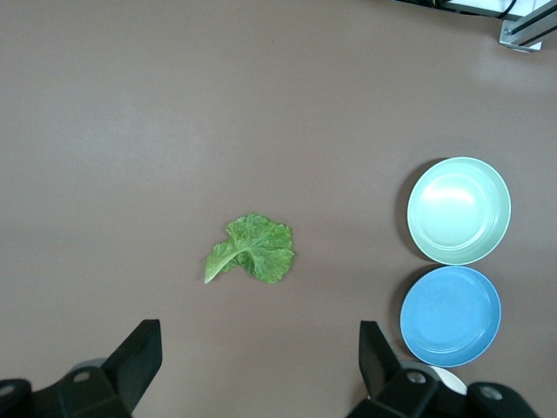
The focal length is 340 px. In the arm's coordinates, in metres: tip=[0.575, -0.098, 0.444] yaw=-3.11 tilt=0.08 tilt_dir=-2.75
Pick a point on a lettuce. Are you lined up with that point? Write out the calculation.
Lettuce: at (258, 246)
Where the gripper would land: (256, 233)
Offset right in the picture ≈ 0.001 m
Offset up in the picture ≈ -0.022 m
Picture right, in the arm's axes = (cos(yaw), sin(yaw)) = (cos(-3.11), sin(-3.11)) = (-1.000, -0.032)
Picture up, in the arm's axes = (-sin(yaw), cos(yaw)) = (0.032, -1.000)
Move = offset right × picture right + offset up × picture up = 0.001 × (-1.000, -0.032) + (-0.022) × (0.032, -1.000) = (-0.002, 0.022) m
Target = tip + move = (0.575, -0.098) + (-0.002, 0.022) = (0.573, -0.076) m
Distance to move = √((-0.002)² + 0.022²) = 0.022 m
Lined up (within 0.02 m)? 0.022 ≥ 0.02, so no
